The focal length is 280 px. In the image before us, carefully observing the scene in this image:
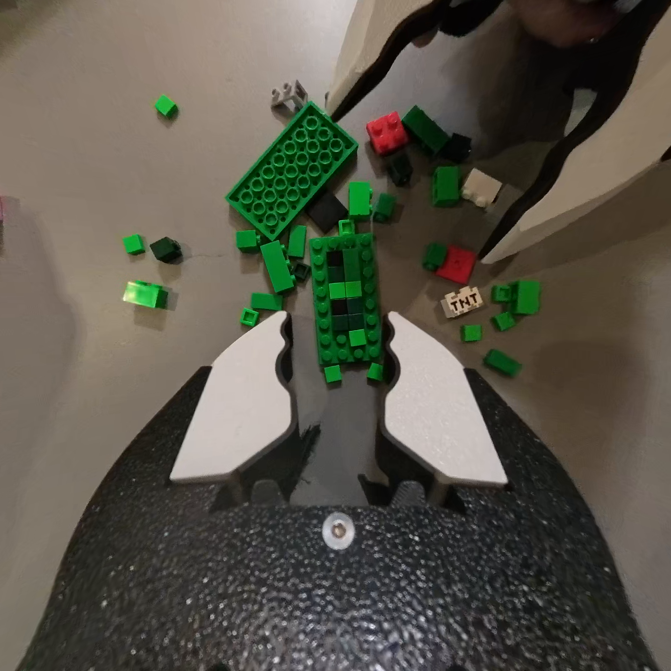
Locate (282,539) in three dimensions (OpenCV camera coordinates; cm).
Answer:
(-0.9, 3.5, 4.8)

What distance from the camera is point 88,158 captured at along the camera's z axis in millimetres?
145

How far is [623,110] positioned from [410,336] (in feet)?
0.29

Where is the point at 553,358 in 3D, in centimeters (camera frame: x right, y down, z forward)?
(11.3, 1.2, 14.6)

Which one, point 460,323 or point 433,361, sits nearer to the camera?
point 433,361

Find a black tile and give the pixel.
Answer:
(326, 212)

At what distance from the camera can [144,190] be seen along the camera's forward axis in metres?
0.15

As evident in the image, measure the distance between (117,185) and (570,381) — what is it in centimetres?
25.6

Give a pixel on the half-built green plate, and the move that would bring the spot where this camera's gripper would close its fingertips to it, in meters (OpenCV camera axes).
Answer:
(346, 299), offset (0.005, -0.009, -0.003)

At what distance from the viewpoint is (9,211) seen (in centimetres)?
14.6

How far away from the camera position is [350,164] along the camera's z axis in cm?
14.5

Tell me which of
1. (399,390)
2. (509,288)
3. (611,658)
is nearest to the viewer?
(611,658)

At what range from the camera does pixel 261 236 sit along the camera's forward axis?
0.477 feet

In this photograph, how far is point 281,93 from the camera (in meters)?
0.14

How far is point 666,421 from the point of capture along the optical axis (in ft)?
0.48

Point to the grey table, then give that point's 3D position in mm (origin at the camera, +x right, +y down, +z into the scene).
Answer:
(91, 163), at (-126, -89, 145)

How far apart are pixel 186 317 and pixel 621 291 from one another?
0.23 metres

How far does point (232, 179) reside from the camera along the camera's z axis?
14.6 centimetres

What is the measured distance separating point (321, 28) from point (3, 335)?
0.23 metres

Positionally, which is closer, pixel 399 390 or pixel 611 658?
pixel 611 658
